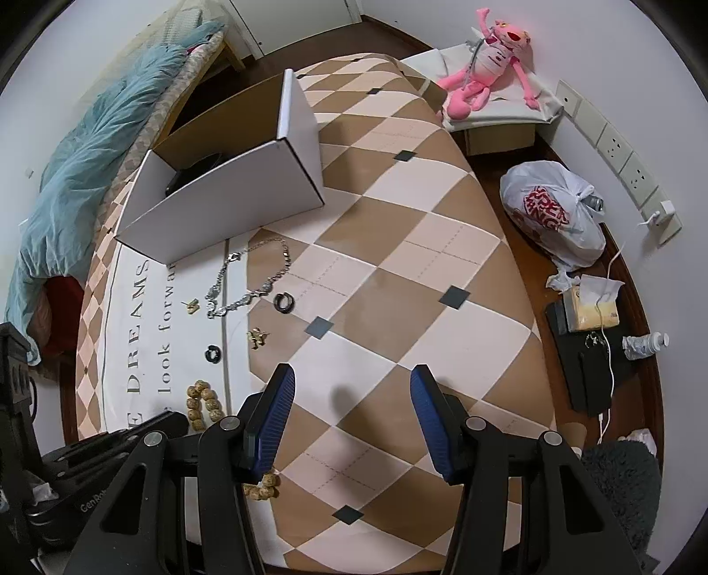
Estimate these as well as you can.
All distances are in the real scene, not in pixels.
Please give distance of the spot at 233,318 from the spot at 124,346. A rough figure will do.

Looks like 170 millimeters.

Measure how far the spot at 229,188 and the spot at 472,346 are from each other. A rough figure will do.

Approximately 179 millimeters.

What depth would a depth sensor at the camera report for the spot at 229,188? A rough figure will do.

It's about 157 millimeters away.

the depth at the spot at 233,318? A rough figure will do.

Estimated at 186 millimeters.

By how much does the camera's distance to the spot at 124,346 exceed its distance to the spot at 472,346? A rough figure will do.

About 79 millimeters further away.

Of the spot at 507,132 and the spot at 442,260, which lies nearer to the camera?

The spot at 442,260 sits closer.

